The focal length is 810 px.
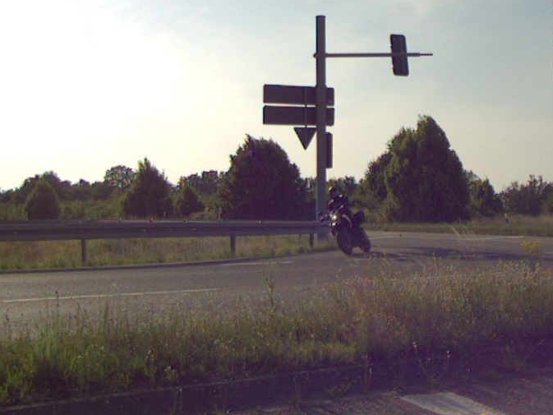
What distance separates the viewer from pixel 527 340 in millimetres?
7228

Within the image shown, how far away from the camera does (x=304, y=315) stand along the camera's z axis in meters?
7.66

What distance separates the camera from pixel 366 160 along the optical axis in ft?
236

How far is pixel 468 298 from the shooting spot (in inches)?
305

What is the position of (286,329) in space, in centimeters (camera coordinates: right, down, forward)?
(9, 104, 722)

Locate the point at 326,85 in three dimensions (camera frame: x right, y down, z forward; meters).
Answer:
(1.71, -4.00, 27.42)

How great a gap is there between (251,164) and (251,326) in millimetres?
59504

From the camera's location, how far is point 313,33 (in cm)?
2699

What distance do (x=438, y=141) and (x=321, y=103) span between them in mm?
31082

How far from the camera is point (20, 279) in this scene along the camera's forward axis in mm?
12088

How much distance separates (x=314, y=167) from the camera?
2692cm

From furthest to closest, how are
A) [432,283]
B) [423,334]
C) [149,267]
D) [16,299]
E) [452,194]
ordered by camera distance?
[452,194] → [149,267] → [16,299] → [432,283] → [423,334]

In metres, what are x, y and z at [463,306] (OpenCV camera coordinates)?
(1.80, 0.90, 7.74)

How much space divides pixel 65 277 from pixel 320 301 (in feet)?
20.3

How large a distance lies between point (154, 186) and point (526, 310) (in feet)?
233

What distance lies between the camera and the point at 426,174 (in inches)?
2180

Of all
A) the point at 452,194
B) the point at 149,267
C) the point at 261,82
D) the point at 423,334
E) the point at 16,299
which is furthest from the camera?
the point at 452,194

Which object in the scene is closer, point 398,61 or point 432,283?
point 432,283

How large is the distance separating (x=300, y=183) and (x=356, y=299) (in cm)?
6033

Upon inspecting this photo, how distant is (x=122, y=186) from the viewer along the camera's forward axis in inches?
3039

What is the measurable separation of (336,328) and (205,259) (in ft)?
29.7

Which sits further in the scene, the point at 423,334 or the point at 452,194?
the point at 452,194

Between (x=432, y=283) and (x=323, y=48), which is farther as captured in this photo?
(x=323, y=48)
